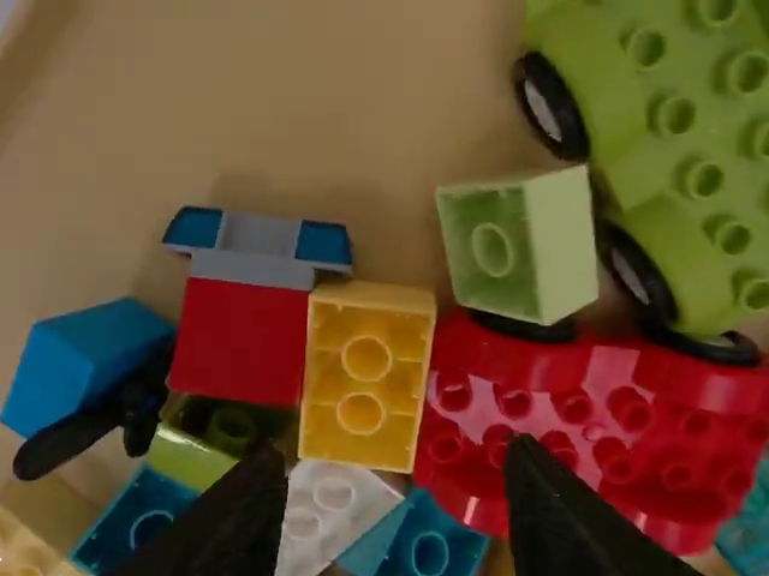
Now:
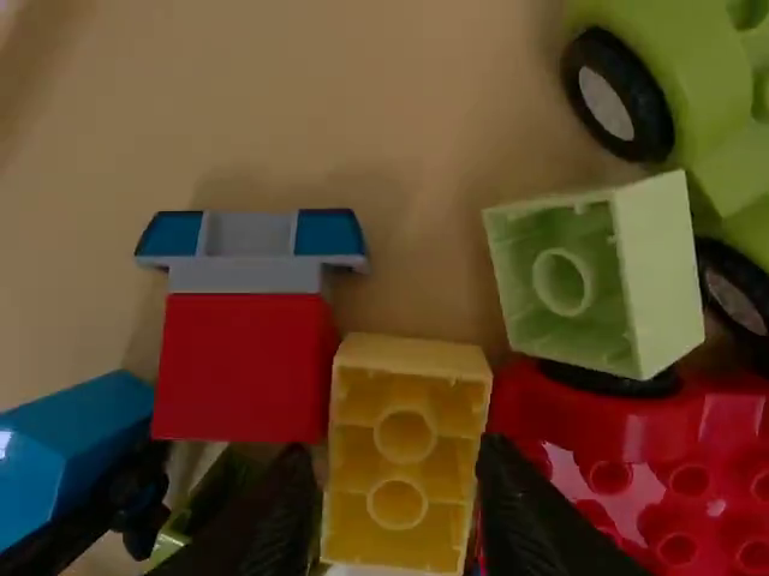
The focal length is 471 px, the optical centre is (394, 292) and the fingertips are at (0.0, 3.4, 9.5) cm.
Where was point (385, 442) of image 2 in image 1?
[351, 364]
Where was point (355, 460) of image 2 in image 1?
[326, 379]
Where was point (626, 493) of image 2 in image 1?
[529, 417]
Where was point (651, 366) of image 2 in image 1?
[552, 317]
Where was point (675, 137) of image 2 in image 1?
[589, 142]
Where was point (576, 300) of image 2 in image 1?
[502, 265]
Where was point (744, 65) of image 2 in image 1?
[638, 93]
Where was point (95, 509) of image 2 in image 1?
[107, 409]
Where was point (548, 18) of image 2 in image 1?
[507, 32]
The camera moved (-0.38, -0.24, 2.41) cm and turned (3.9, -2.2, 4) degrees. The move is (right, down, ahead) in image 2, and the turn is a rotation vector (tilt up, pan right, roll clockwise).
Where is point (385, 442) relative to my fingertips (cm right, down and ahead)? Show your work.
Match in image 1: (351, 364)
Lens distortion: small
With the camera's turn undone = (351, 364) rotated by (-3.9, 2.2, -4) degrees = (375, 399)
Shift in y = 399 − 442 = -43 px
Pixels from centre = 399 − 292 = 107 px
Depth = (focal length × move down − pixels from centre × move ahead) ÷ shift = (471 × (-0.24) − 107 × 2.41) ÷ (-43) = (-113.04 − 257.87) ÷ (-43) = -370.91 ÷ (-43) = 8.6 cm
Right of the camera = (x − centre x) × depth ÷ focal length = (385 − 394) × 8.6 ÷ 471 = -0.2 cm
Down from the camera = (y − centre y) × depth ÷ focal length = (442 − 292) × 8.6 ÷ 471 = 2.7 cm
Offset = (right, down, depth) − fingertips = (-0.2, 2.7, 8.6) − (0.0, 3.4, 9.5) = (-0.2, -0.7, -0.9) cm
Is that point where the fingertips would close? yes
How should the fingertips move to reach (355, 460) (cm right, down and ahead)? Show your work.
Match in image 1: (326, 379)
Lens distortion: small
With the camera's turn undone = (326, 379) rotated by (-3.9, 2.2, -4) degrees = (351, 416)
Shift in y = 416 − 460 = -44 px
Pixels from centre = 416 − 292 = 124 px
Depth = (focal length × move down − pixels from centre × move ahead) ÷ shift = (471 × (-0.24) − 124 × 2.41) ÷ (-44) = (-113.04 − 298.84) ÷ (-44) = -411.88 ÷ (-44) = 9.4 cm
Right of the camera = (x − centre x) × depth ÷ focal length = (355 − 394) × 9.4 ÷ 471 = -0.8 cm
Down from the camera = (y − centre y) × depth ÷ focal length = (460 − 292) × 9.4 ÷ 471 = 3.4 cm
Offset = (right, down, depth) − fingertips = (-0.8, 3.4, 9.4) − (0.0, 3.4, 9.5) = (-0.8, 0.0, -0.1) cm
Is that point where the fingertips would close? yes
